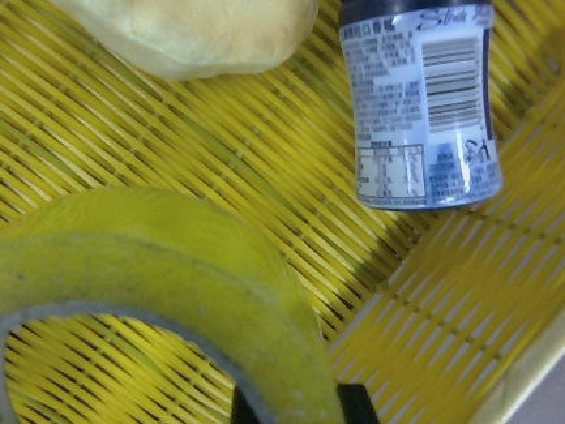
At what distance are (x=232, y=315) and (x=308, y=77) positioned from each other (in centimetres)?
13.6

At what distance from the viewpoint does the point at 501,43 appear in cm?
23.0

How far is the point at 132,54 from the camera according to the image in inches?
7.61

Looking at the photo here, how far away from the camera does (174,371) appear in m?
0.25

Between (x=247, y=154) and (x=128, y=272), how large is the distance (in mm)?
128

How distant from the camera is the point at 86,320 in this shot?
243 millimetres

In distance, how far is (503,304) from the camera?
20.9 cm

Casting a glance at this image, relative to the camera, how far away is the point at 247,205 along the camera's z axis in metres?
0.24

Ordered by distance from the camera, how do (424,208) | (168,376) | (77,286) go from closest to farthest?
(77,286) → (424,208) → (168,376)

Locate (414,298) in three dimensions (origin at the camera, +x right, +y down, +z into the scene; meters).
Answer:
(0.051, 0.033, 0.237)

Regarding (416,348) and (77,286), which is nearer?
(77,286)

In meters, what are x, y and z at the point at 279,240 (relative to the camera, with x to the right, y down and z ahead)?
(-0.001, 0.011, 0.242)

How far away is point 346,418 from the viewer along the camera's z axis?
0.466 feet

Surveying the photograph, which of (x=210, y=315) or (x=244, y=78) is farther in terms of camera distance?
(x=244, y=78)

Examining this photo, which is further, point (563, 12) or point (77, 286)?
point (563, 12)

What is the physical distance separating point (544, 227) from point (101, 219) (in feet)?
0.51

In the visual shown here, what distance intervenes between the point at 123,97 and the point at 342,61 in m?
0.08

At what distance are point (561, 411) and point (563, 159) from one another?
11.9cm

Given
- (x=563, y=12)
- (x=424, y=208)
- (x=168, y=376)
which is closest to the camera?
(x=424, y=208)

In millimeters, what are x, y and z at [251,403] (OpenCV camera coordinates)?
(-6, 38, 121)

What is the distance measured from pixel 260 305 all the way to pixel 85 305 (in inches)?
1.31

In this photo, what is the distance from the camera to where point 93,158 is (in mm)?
234

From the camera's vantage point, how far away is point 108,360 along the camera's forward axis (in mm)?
248
